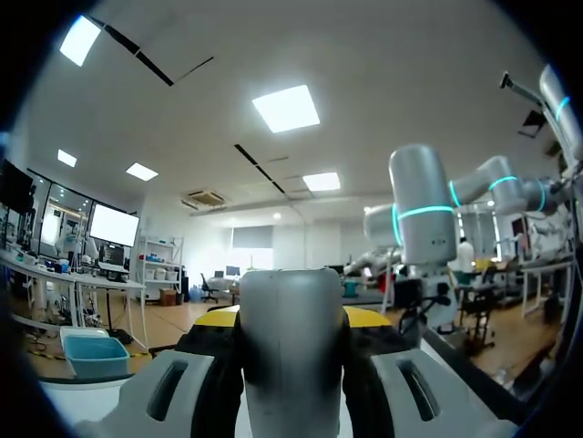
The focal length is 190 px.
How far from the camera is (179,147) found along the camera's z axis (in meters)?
2.287

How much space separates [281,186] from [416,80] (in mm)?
3002

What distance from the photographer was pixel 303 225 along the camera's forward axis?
16.997 ft

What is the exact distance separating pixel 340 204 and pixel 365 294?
2651 millimetres

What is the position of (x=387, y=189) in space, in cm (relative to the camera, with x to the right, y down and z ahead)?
(190.1, -76.0, 365.6)

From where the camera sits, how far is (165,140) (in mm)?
2093

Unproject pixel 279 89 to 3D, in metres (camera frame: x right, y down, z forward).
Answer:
(-0.169, -1.348, 1.566)

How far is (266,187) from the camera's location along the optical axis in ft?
12.394

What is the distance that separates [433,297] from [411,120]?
2422 mm

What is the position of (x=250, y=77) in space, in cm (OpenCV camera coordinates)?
(-42.6, -139.9, 138.3)

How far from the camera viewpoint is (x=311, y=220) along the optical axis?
5.136 metres

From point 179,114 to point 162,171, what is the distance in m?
1.604

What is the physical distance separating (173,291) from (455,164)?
629.4 centimetres

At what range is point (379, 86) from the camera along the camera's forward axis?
1.407 m

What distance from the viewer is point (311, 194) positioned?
4099mm

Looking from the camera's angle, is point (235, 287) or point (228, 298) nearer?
point (235, 287)

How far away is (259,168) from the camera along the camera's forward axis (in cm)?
304.5

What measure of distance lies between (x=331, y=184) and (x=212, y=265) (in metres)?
4.138

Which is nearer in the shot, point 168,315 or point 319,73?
point 319,73

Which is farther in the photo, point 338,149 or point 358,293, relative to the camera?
point 338,149

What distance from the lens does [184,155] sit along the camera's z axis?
2.508m

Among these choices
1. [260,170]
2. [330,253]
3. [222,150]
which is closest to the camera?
[222,150]

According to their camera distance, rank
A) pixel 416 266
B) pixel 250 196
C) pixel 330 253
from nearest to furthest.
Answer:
1. pixel 416 266
2. pixel 250 196
3. pixel 330 253
